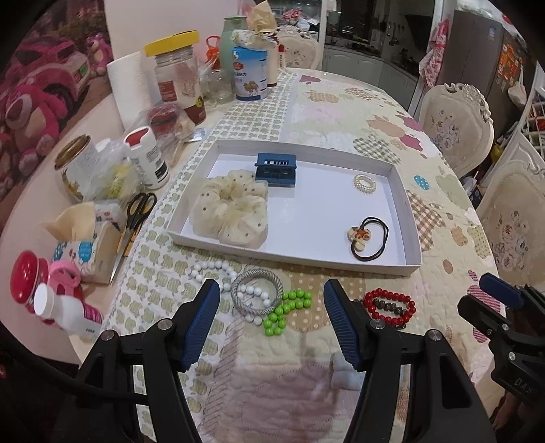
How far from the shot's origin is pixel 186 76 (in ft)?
1.163

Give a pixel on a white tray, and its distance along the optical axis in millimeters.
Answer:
[405, 204], 286 millimeters

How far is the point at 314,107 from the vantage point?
1.702 feet

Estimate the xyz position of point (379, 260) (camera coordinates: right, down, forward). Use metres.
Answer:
(0.147, 0.044, 0.259)

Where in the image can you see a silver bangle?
[257, 295]

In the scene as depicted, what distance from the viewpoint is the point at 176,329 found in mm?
73

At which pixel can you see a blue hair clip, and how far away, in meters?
(275, 169), 0.321 meters

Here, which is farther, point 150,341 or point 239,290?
point 239,290

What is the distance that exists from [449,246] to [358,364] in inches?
13.78

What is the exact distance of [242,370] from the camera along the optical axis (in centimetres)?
18.7

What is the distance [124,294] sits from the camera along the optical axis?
225 millimetres

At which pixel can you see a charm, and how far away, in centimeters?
(370, 240), 27.5 centimeters

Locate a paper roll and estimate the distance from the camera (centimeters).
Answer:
(131, 89), 29.3 centimeters

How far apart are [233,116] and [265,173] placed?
27.3cm

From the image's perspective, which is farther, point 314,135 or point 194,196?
point 314,135

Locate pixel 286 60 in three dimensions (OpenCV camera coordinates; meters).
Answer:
(0.105, -1.218, 1.156)

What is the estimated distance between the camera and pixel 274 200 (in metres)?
0.313

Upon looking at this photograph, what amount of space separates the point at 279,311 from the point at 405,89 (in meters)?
2.934

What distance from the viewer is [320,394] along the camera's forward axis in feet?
0.559

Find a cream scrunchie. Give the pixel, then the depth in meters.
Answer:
[232, 208], 0.271 meters

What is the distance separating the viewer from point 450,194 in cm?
34.4

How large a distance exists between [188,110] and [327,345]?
0.543 metres

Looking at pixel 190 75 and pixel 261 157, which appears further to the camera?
pixel 190 75
